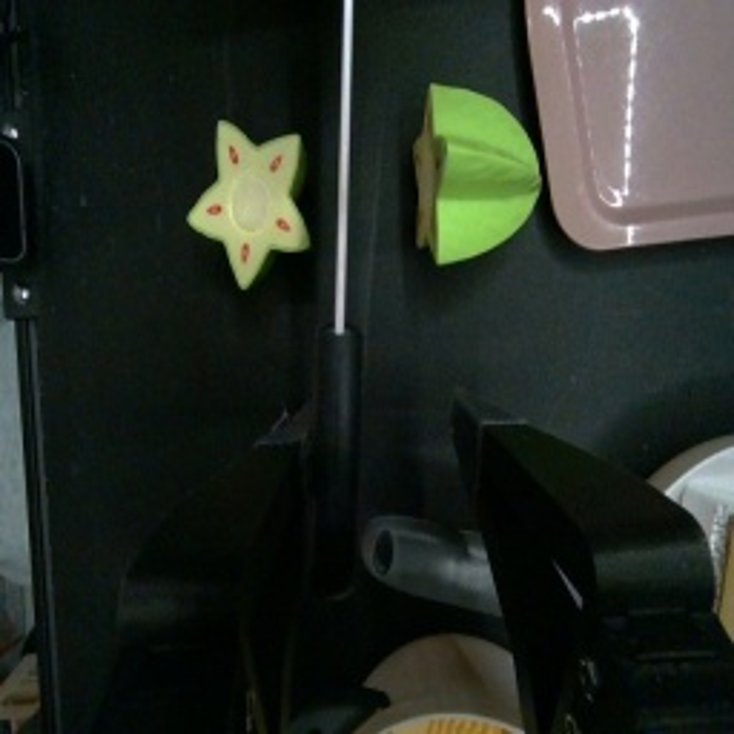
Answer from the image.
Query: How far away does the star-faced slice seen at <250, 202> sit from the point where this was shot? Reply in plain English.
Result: Relative to the camera, the star-faced slice seen at <250, 202> sits at a depth of 17.5 centimetres.
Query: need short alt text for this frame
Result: Two pieces of a green toy starfruit on a black surface, with a thin blade between them and a pink tray at the upper right.
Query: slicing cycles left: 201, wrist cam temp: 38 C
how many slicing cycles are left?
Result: There are 201 slicing cycles left.
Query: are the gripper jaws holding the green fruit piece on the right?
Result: No, that piece is lying on the black surface beyond the jaws.
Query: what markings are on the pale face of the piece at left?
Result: It has small red seed-like marks, one in each point, around a pale round center.
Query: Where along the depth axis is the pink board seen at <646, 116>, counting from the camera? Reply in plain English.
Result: The pink board seen at <646, 116> has a depth from the camera of 16.9 centimetres.
